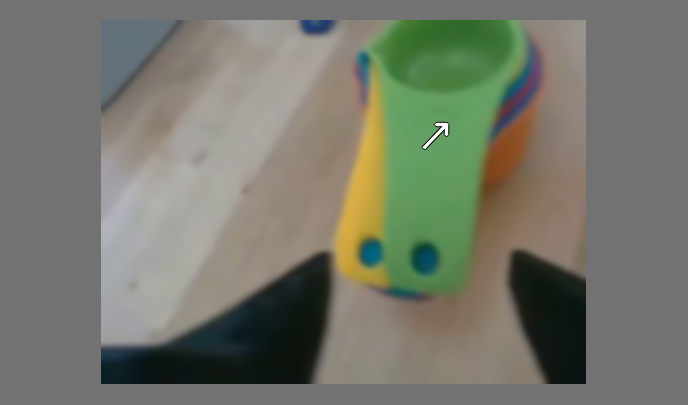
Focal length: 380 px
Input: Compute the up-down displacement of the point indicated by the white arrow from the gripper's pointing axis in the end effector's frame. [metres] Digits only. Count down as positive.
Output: -0.035
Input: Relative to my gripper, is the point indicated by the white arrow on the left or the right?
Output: right
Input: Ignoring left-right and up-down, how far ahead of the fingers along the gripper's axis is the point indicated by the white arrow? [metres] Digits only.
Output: 0.057
